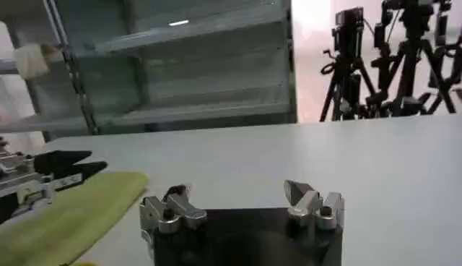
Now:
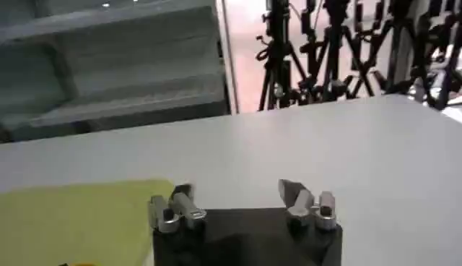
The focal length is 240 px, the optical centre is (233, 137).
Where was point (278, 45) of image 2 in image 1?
[348, 60]
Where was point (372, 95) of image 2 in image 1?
[453, 113]
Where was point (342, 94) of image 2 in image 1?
[416, 112]
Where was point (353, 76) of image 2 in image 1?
[430, 94]
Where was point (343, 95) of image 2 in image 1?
[418, 113]
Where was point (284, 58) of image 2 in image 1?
[354, 73]
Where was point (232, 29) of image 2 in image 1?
[296, 44]
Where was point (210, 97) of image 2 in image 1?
[273, 108]
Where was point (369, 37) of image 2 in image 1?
[453, 52]
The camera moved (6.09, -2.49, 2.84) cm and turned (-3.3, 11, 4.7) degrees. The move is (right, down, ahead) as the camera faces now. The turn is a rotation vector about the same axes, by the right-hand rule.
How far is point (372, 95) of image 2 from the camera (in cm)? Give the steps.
Match in image 1: (453, 113)
Lens distortion: small
With the camera's turn undone = (453, 113) rotated by (3.3, -11, -4.7) degrees = (379, 89)
Parallax in x = 379 - 372 = 7 px, too small to triangulate
Depth by eye: about 114.6 cm
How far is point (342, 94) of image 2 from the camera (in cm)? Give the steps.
Match in image 1: (416, 112)
Lens distortion: small
With the camera's turn undone = (416, 112) rotated by (3.3, -11, -4.7) degrees = (350, 90)
Parallax in x = 350 - 342 = 8 px, too small to triangulate
Depth by eye: about 114.5 cm
